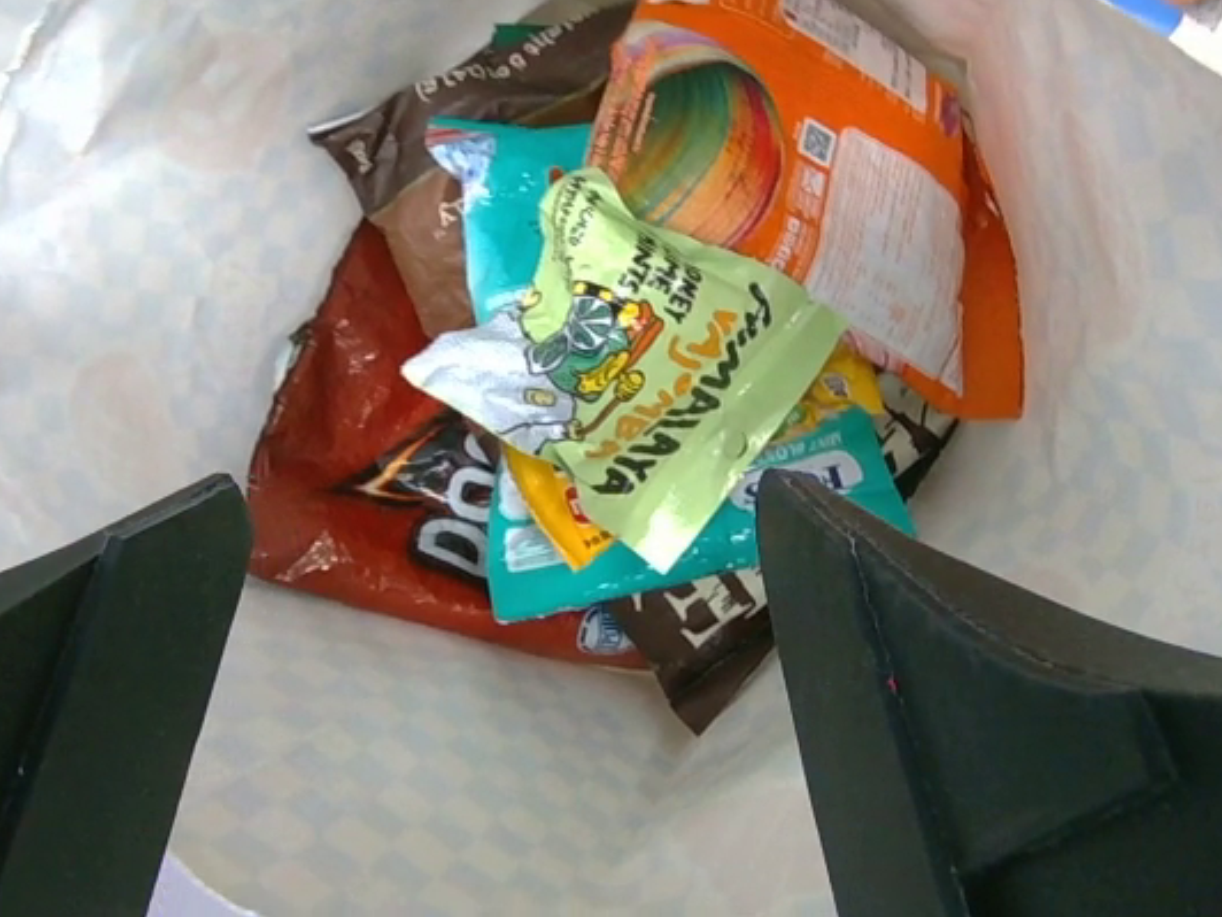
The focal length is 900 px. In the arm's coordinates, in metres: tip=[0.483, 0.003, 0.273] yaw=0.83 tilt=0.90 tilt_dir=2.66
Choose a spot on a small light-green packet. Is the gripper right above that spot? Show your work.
Small light-green packet: at (655, 355)
Where the gripper would land: (627, 443)
Gap right in the image ≈ 0.010 m
Gap up in the image ≈ 0.024 m
Image right, in the arm's axes = (cos(yaw), sin(yaw)) = (cos(0.83), sin(0.83)) = (0.675, 0.738)
Image up, in the arm's axes = (-sin(yaw), cos(yaw)) = (-0.738, 0.675)
Move = gap right × image right + gap up × image up = 0.010 × (0.675, 0.738) + 0.024 × (-0.738, 0.675) = (-0.011, 0.024) m
Goal = tip + move = (0.483, 0.003) + (-0.011, 0.024) = (0.472, 0.027) m
Distance to move = √((-0.011)² + 0.024²) = 0.026 m
Lined up (within 0.02 m)? 0.026 ≥ 0.02, so no
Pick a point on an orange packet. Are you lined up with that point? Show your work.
Orange packet: at (768, 127)
Where the gripper would land: (627, 443)
Gap right in the image ≈ 0.036 m
Gap up in the image ≈ 0.088 m
Image right, in the arm's axes = (cos(yaw), sin(yaw)) = (cos(0.83), sin(0.83)) = (0.675, 0.738)
Image up, in the arm's axes = (-sin(yaw), cos(yaw)) = (-0.738, 0.675)
Move = gap right × image right + gap up × image up = 0.036 × (0.675, 0.738) + 0.088 × (-0.738, 0.675) = (-0.041, 0.086) m
Goal = tip + move = (0.483, 0.003) + (-0.041, 0.086) = (0.442, 0.089) m
Distance to move = √((-0.041)² + 0.086²) = 0.095 m
Lined up (within 0.02 m)? 0.095 ≥ 0.02, so no
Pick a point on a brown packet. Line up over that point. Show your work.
Brown packet: at (543, 81)
Where the gripper would land: (627, 443)
Gap right in the image ≈ -0.044 m
Gap up in the image ≈ 0.122 m
Image right, in the arm's axes = (cos(yaw), sin(yaw)) = (cos(0.83), sin(0.83)) = (0.675, 0.738)
Image up, in the arm's axes = (-sin(yaw), cos(yaw)) = (-0.738, 0.675)
Move = gap right × image right + gap up × image up = -0.044 × (0.675, 0.738) + 0.122 × (-0.738, 0.675) = (-0.120, 0.050) m
Goal = tip + move = (0.483, 0.003) + (-0.120, 0.050) = (0.363, 0.053) m
Distance to move = √((-0.120)² + 0.050²) = 0.130 m
Lined up to begin with (within 0.02 m)? 0.130 ≥ 0.02, so no
